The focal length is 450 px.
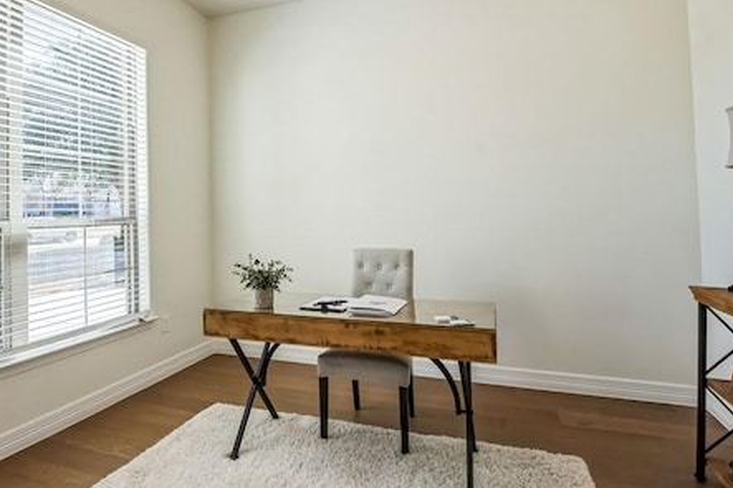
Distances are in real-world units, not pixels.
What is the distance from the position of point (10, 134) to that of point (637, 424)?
3714mm

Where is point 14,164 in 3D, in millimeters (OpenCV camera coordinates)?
(-1867, -421, 2158)

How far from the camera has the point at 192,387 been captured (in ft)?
9.96

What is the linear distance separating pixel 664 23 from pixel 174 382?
12.9ft

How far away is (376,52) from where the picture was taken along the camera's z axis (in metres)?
3.44

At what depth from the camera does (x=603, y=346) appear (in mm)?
3166

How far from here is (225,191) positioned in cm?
382

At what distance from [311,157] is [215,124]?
0.97 metres

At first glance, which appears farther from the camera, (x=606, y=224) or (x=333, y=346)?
(x=606, y=224)

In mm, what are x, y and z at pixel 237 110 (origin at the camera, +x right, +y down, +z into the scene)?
(-1127, -1155, 3763)

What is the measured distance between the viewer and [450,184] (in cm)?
333

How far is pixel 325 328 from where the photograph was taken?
1992mm

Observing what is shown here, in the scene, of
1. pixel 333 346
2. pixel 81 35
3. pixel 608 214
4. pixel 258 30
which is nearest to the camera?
pixel 333 346

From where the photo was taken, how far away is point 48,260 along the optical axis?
2385 mm

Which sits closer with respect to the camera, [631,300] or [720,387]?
[720,387]

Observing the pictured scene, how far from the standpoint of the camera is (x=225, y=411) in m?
2.66

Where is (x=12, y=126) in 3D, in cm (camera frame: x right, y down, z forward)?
(-186, -62, 213)

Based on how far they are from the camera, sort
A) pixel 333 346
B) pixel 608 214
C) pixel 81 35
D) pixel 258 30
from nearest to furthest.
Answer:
pixel 333 346 → pixel 81 35 → pixel 608 214 → pixel 258 30

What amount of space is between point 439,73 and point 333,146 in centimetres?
93

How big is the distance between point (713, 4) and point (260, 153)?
9.73 ft

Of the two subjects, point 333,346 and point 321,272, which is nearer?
point 333,346

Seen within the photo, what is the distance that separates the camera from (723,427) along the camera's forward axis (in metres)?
2.77

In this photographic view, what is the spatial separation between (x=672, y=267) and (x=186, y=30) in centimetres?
382
